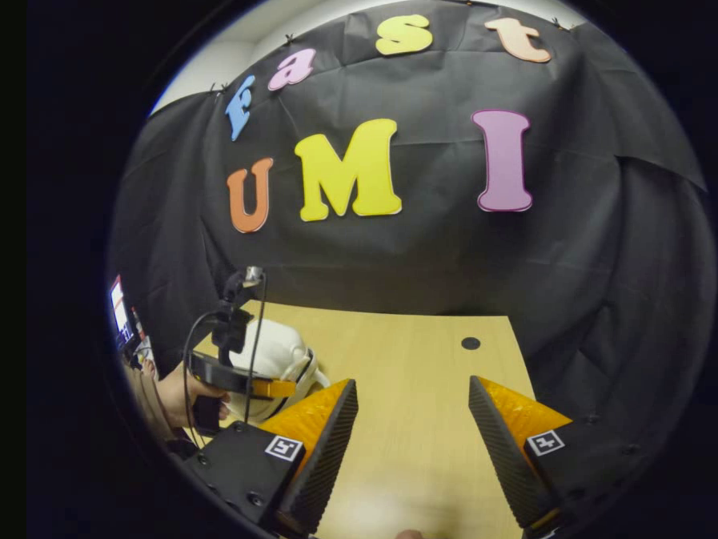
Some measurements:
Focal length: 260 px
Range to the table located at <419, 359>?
0.642 m

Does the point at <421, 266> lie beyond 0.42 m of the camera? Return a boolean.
true

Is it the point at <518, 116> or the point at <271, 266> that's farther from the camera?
the point at <271, 266>

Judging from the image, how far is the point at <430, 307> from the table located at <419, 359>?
0.220 m

